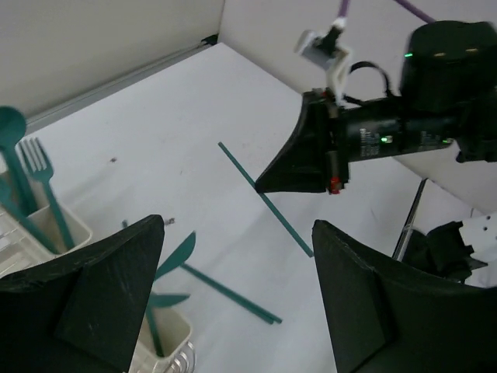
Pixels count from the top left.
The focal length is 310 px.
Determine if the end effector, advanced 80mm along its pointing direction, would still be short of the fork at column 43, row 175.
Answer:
Yes
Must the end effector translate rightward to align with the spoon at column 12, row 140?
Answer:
No
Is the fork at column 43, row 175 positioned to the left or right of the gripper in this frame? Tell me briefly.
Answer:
The lateral correction needed for the fork at column 43, row 175 is to the left.
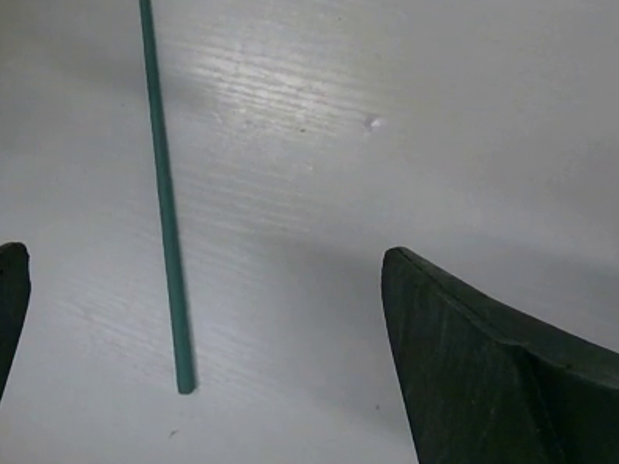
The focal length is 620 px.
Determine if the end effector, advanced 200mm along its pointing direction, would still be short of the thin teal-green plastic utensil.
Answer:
No
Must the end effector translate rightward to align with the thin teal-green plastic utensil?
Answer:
No
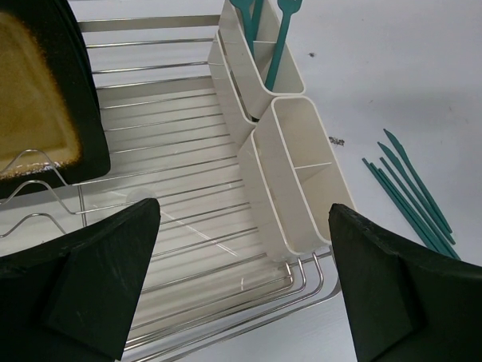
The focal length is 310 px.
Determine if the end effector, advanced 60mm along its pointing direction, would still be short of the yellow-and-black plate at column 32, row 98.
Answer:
Yes
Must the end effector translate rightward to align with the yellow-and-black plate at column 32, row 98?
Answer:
No
